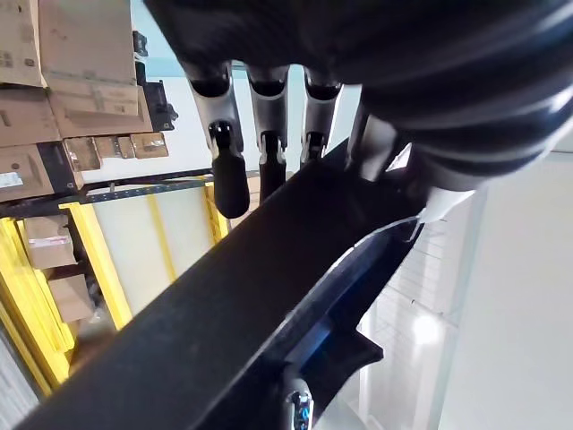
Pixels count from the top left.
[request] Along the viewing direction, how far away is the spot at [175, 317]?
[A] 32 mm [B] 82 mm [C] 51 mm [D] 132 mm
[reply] B
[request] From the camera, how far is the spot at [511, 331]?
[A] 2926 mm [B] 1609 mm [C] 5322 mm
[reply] B
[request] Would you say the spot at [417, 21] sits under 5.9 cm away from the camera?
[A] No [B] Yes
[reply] B
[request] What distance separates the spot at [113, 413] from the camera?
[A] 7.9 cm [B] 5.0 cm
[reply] A
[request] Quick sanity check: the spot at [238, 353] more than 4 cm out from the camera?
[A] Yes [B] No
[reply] A
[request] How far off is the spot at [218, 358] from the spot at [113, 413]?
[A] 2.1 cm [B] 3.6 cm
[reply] B
